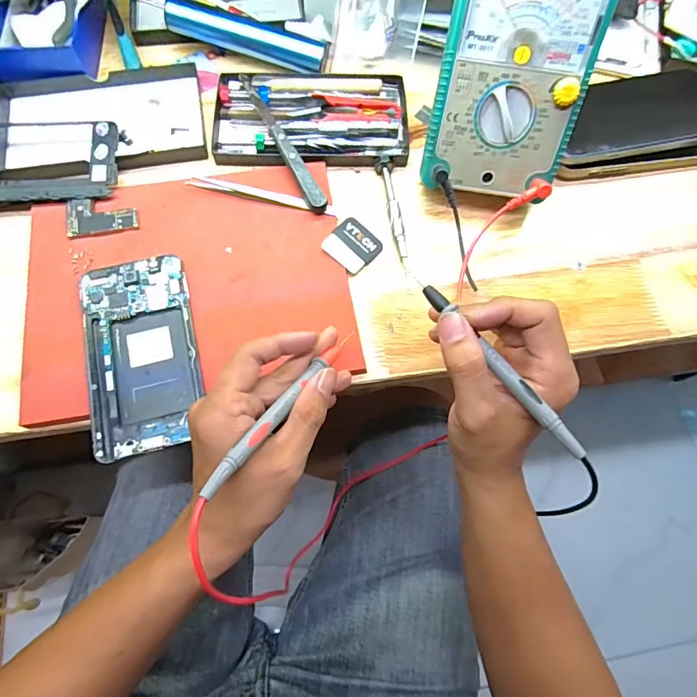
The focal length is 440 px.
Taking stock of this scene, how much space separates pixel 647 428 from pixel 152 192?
1.111 metres

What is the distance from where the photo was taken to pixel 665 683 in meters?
1.027

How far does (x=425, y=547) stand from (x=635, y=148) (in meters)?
0.422

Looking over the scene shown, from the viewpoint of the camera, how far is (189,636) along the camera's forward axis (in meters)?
0.386

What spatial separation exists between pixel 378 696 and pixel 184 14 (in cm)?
65.0

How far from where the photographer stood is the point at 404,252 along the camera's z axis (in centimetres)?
36.7

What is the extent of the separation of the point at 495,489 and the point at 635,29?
50.6 cm

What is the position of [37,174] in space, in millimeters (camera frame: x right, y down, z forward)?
(-271, -152, 377)

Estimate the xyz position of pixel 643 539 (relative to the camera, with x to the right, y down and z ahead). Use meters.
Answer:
(0.645, 0.417, 0.986)

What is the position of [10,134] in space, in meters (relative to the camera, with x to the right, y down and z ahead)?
(-0.302, -0.191, 0.385)

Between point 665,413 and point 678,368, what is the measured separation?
112 millimetres

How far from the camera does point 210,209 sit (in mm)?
368

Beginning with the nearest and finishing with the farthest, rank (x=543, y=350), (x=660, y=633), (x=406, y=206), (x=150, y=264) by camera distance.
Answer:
1. (x=543, y=350)
2. (x=150, y=264)
3. (x=406, y=206)
4. (x=660, y=633)

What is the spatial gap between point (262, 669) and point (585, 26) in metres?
0.607

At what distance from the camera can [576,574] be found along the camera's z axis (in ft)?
3.273

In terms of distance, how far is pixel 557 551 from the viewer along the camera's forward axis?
3.346ft

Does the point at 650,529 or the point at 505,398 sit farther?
the point at 650,529

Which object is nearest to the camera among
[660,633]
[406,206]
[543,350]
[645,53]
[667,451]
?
[543,350]

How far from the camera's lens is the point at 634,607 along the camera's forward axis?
94.8 cm

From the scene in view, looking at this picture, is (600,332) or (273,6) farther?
(273,6)

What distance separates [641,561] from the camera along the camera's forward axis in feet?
3.195

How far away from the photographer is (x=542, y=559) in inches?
11.76
